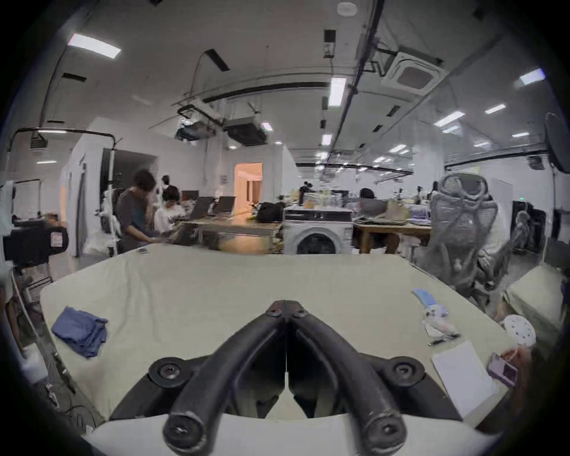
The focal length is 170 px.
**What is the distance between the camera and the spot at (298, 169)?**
approx. 7.49 m

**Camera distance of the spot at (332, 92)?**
approx. 2.85 m

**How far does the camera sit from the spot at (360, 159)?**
approx. 7.31 m

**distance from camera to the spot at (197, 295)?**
approx. 0.56 m

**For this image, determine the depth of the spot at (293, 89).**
approx. 4.89 m

